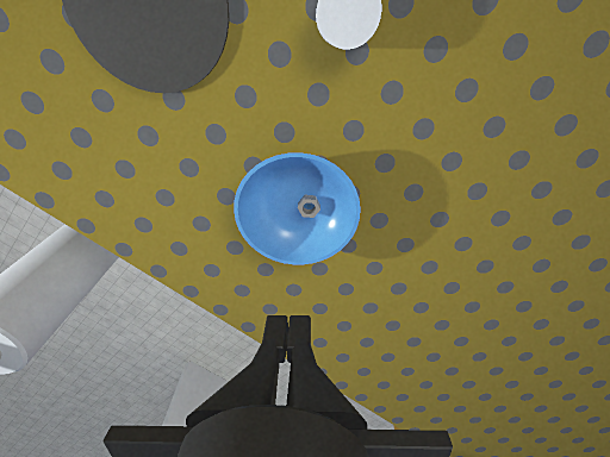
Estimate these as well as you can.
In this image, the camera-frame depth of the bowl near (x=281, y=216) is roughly 27.3 cm.
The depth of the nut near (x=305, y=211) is 26.5 cm.
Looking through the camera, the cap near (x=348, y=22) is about 18.4 cm away.
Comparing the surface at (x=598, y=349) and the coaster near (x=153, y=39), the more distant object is the surface at (x=598, y=349).
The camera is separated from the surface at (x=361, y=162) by 25.2 cm.
